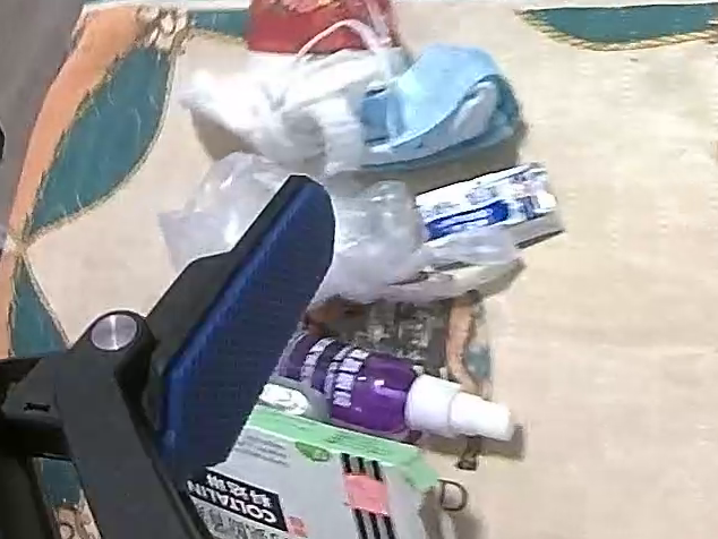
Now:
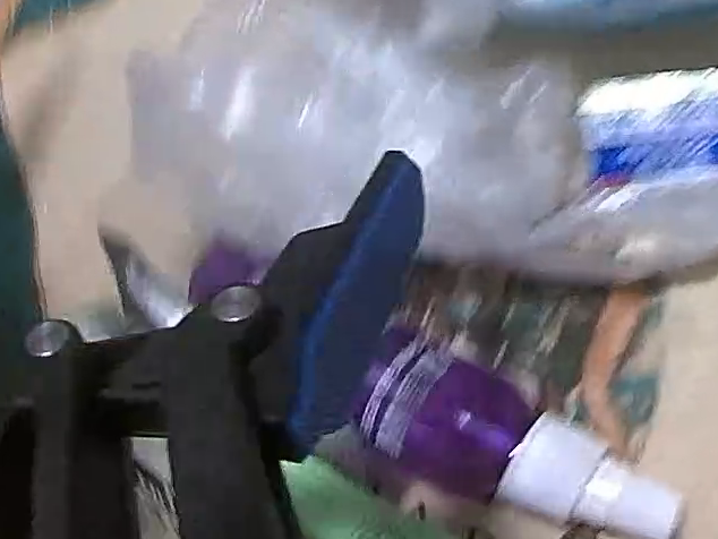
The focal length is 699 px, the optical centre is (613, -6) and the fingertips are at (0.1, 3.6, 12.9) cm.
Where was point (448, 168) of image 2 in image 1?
[348, 242]
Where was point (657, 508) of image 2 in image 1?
[498, 416]
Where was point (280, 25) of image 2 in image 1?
[247, 184]
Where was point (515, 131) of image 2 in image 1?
[382, 217]
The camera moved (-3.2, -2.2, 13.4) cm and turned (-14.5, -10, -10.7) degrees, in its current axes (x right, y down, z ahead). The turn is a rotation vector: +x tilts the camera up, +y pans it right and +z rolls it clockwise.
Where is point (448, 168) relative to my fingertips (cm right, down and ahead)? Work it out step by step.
Match in image 1: (348, 242)
Lens distortion: too large to triangulate
Estimated depth ≈ 14.0 cm
Right of the camera = (x - centre x) × depth / focal length = (448 - 613) × 14.0 / 699 = -3.3 cm
Down from the camera = (y - centre y) × depth / focal length = (168 - (-6)) × 14.0 / 699 = 3.5 cm
From the fingertips = (right, down, depth) - fingertips = (-3.3, 3.5, 14.0) - (0.1, 3.6, 12.9) = (-3.4, -0.1, 1.1) cm
Between the fingers? maybe
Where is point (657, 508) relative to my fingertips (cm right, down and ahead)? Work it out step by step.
Match in image 1: (498, 416)
Lens distortion: too large to triangulate
Estimated depth ≈ 11.5 cm
Right of the camera ≈ 0.9 cm
Down from the camera ≈ 10.6 cm
From the fingertips = (right, down, depth) - fingertips = (0.9, 10.6, 11.5) - (0.1, 3.6, 12.9) = (0.8, 7.0, -1.4) cm
Between the fingers? no
